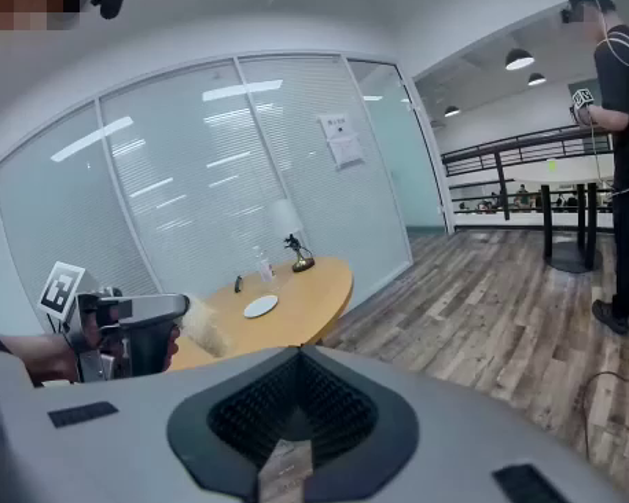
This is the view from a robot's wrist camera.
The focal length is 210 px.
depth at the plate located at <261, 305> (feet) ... 2.7
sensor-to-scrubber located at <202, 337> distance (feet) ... 0.6
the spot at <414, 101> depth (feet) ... 7.2
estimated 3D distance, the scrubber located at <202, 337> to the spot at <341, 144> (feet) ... 6.3
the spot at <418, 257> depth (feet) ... 7.6
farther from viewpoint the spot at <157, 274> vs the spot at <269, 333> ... spot at <157, 274>
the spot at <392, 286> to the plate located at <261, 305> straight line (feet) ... 5.0
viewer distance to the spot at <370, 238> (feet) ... 6.4
